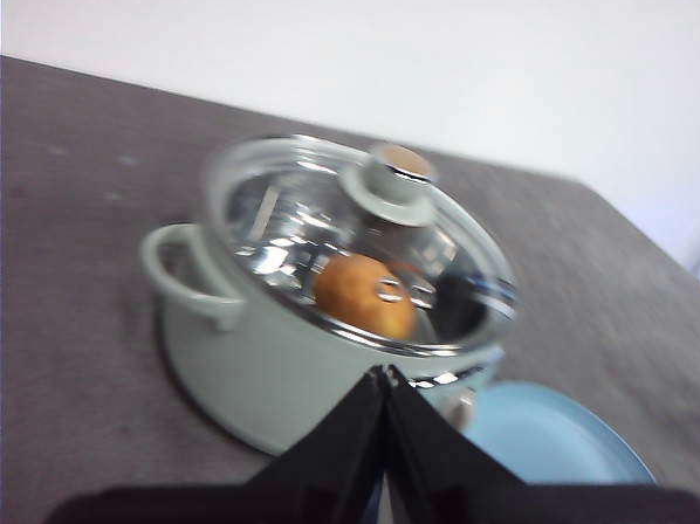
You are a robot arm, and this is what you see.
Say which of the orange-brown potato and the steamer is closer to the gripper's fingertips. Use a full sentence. Between the orange-brown potato and the steamer, the end effector is closest to the steamer.
